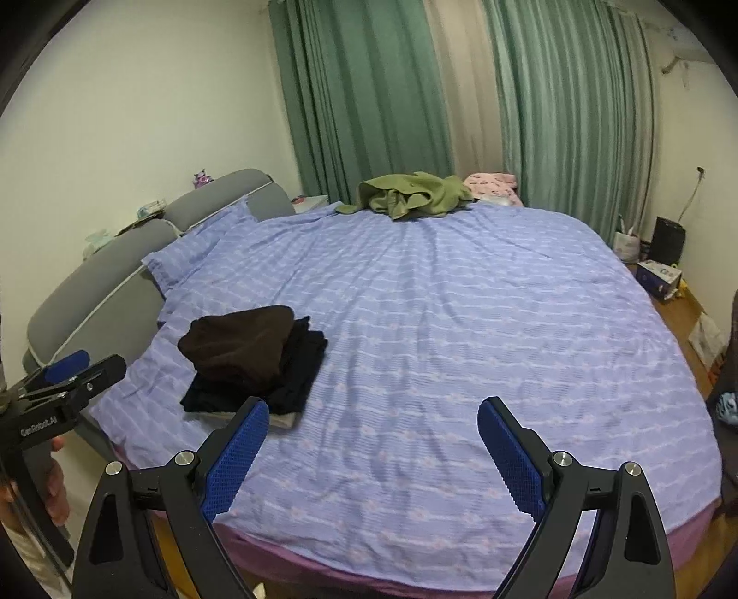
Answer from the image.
lens-to-lilac striped bedspread at pixel 461,322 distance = 28.1 inches
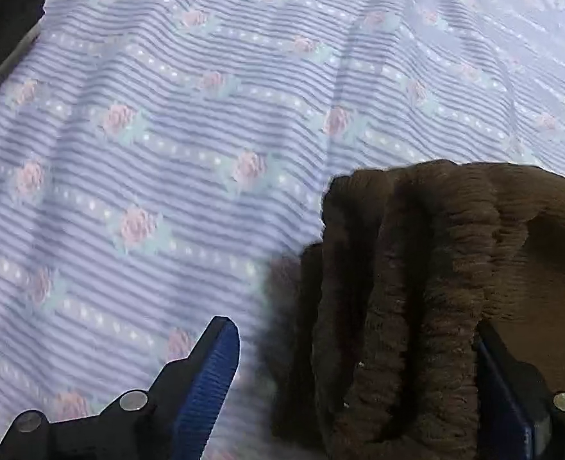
lens-to-point at 100,225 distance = 7.4 inches
